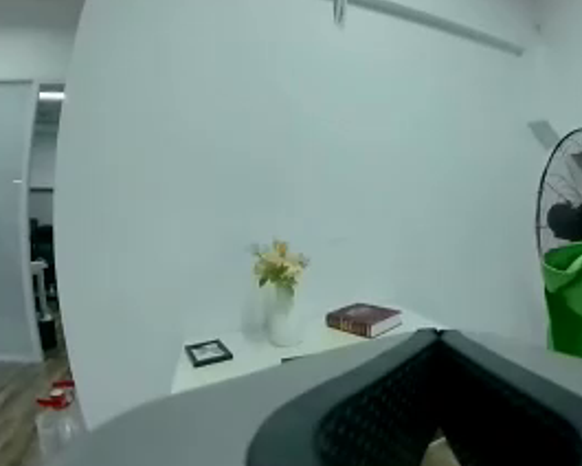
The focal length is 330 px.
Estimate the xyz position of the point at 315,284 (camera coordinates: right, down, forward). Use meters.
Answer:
(0.087, 0.197, 1.307)

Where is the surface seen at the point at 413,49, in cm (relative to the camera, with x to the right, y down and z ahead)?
(54.1, -89.1, 137.2)

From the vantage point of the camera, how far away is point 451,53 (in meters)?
1.419

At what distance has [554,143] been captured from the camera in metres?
1.481

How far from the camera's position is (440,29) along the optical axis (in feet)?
4.595

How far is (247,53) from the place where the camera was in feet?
4.021

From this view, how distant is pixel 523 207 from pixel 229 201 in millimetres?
1538

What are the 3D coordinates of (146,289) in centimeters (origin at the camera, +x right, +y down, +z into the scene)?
(-49.4, 19.2, 119.7)

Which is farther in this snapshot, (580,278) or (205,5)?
(205,5)

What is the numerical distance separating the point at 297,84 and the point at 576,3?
181.7 cm

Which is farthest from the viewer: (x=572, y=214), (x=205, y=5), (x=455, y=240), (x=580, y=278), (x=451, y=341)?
(x=455, y=240)

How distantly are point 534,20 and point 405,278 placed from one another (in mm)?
1937

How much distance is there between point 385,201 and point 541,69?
55.84 inches

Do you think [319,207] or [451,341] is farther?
[319,207]

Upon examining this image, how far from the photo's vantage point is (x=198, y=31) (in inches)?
46.64

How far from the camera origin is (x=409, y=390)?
8.9 cm

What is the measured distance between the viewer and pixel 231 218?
124.7cm

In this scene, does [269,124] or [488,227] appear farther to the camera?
[488,227]

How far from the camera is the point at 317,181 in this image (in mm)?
1302

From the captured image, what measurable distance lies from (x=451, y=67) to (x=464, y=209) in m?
0.764

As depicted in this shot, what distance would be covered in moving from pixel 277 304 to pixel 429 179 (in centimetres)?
87.2

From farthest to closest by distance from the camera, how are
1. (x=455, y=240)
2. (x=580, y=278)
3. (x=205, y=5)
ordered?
(x=455, y=240), (x=205, y=5), (x=580, y=278)

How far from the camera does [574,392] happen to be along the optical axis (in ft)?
0.175
